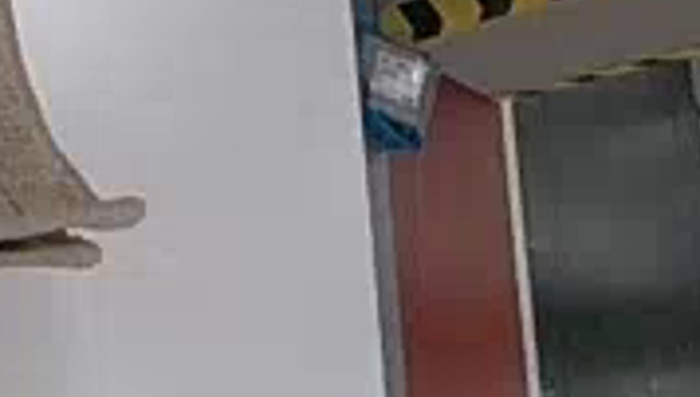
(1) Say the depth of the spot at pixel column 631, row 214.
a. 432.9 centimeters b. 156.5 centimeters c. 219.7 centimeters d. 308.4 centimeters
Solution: a
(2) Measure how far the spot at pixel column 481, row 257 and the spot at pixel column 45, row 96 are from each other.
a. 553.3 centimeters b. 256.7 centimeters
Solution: b
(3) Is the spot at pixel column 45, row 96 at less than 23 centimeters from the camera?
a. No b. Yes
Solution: a
